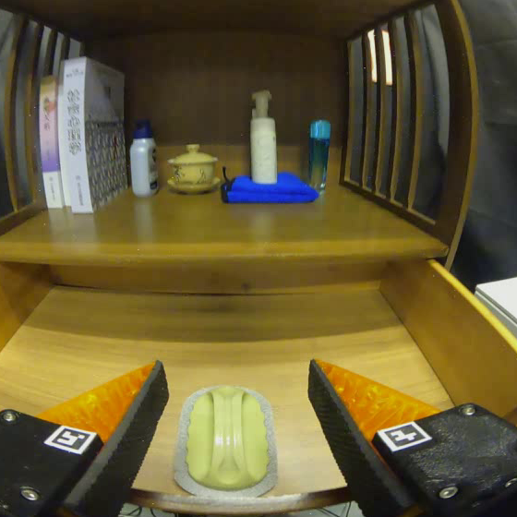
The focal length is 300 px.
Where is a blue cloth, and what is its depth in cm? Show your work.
Location: (289, 191)
Opposite edges: (228, 187), (310, 187)
Size in pixels = 310 − 228 = 82 px
True size ≈ 12.1 cm
Distance from the camera = focal length × true size ÷ size in pixels = 300 × 12.1 ÷ 82 = 44.3 cm
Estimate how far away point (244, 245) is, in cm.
28.5
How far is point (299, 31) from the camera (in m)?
0.44
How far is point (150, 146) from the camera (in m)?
0.43
